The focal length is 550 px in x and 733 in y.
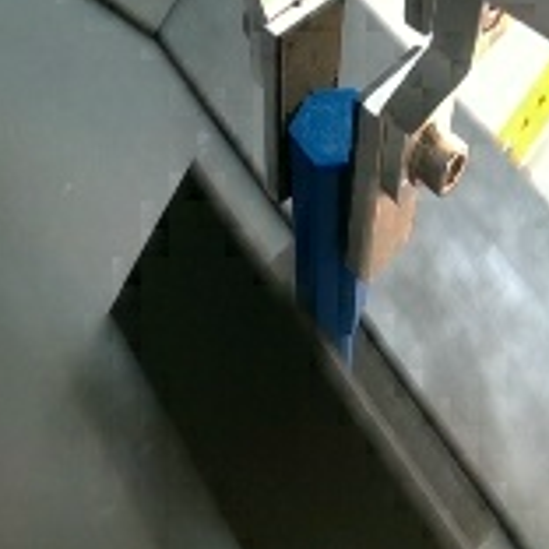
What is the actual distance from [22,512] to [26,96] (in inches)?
6.65

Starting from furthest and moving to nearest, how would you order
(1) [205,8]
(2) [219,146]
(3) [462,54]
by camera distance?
1. (1) [205,8]
2. (2) [219,146]
3. (3) [462,54]

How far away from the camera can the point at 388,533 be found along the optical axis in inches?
5.25

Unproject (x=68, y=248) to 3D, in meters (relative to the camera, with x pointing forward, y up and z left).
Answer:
(0.191, 0.007, 0.070)

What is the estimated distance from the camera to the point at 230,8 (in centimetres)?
51.9

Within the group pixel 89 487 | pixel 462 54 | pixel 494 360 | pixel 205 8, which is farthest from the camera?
pixel 205 8

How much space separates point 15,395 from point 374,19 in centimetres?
47.0

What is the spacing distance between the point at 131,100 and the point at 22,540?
0.875 ft

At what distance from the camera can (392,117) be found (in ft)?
0.36

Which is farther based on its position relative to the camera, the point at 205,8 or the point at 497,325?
the point at 205,8

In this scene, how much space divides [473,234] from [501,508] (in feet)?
0.54

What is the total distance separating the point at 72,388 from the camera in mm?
148

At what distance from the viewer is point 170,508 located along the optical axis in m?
0.14

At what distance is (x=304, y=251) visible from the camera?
0.15 m

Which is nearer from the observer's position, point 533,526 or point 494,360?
point 533,526

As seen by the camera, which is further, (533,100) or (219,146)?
(533,100)

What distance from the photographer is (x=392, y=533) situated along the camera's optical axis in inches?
5.24

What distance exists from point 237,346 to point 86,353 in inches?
1.75

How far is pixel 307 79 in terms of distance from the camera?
0.14m

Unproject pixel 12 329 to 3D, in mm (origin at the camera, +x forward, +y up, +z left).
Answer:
(147, -11, 69)

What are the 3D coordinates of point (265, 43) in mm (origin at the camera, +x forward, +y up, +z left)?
(133, 41, 2)

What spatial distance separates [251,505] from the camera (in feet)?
0.50

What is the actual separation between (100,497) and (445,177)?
9.6 centimetres
